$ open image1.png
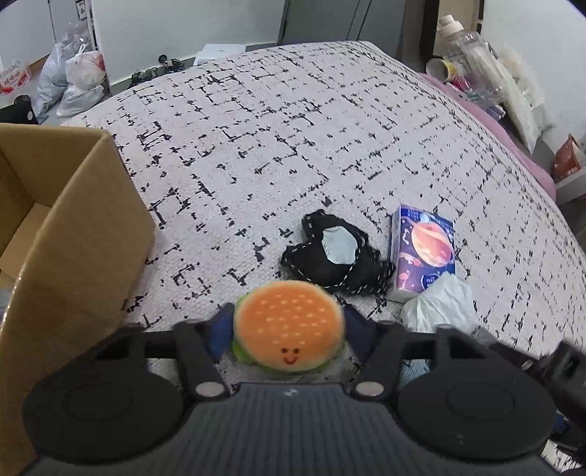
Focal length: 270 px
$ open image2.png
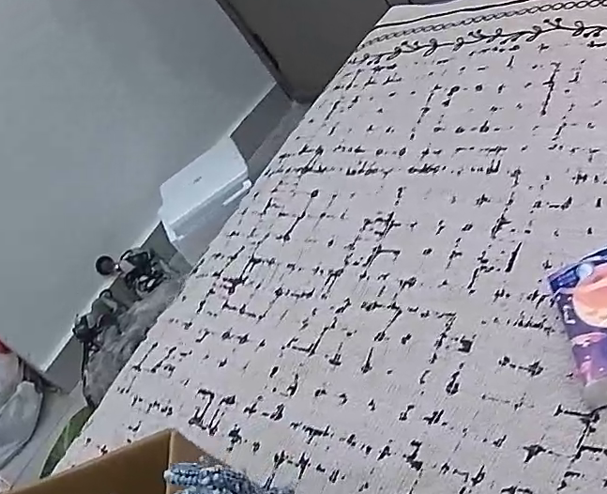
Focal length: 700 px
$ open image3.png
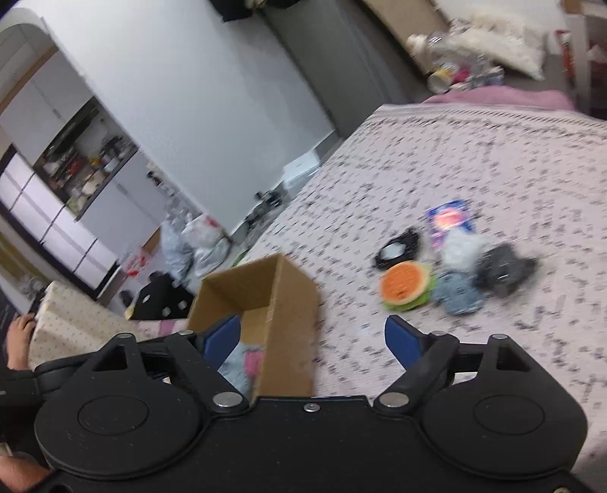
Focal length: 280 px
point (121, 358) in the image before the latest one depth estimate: 120.8cm
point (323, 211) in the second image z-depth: 50.1cm
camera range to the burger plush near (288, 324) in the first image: 11.2cm
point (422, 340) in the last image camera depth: 9.6cm
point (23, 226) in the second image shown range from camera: 136.2cm
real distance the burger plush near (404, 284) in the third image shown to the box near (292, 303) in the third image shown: 12.4cm
